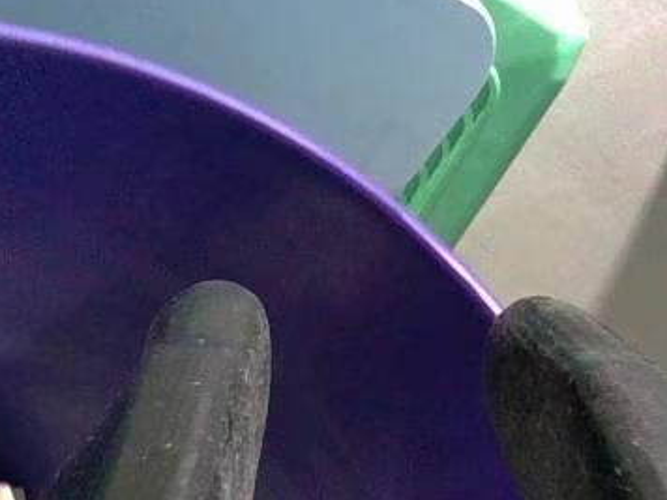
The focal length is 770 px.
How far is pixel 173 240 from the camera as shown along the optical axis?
0.26 metres

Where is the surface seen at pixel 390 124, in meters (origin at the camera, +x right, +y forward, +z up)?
(0.024, 0.328, 0.054)

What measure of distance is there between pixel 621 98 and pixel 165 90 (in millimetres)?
776

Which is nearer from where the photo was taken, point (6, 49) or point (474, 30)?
point (6, 49)

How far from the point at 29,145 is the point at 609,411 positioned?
0.20 m

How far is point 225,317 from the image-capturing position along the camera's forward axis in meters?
0.09

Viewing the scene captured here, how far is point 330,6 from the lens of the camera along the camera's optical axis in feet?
0.91

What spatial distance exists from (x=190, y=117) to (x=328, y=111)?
0.289 ft

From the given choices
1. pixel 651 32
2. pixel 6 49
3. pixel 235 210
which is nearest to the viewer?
pixel 6 49

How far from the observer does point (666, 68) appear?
860mm

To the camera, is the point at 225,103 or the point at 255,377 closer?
the point at 255,377

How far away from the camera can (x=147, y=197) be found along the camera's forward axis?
0.25m

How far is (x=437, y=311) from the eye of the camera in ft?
0.81

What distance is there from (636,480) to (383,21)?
253 mm

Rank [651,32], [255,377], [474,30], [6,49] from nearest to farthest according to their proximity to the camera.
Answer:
[255,377] → [6,49] → [474,30] → [651,32]

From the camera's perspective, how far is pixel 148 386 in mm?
70

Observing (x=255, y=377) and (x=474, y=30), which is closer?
(x=255, y=377)

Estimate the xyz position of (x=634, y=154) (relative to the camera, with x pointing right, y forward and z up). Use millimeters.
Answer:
(363, 925, 115)

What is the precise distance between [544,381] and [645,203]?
3.140 feet

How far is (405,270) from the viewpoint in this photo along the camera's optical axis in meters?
0.25

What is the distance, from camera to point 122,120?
228 millimetres

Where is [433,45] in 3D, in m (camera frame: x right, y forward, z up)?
(0.040, 0.309, 0.082)

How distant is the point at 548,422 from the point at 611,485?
0.053ft
